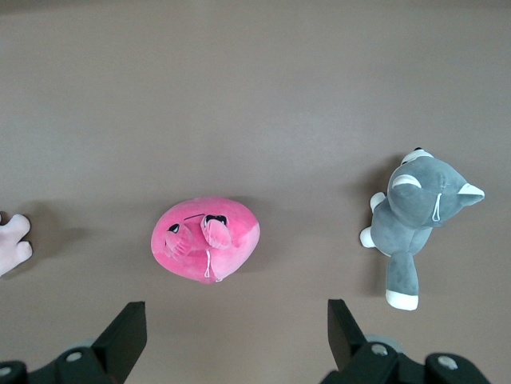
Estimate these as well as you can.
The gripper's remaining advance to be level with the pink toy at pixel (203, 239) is 0.30 m.
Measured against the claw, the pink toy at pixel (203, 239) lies left.
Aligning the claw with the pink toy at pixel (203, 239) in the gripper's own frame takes 0.07 m to the left and 0.05 m down.
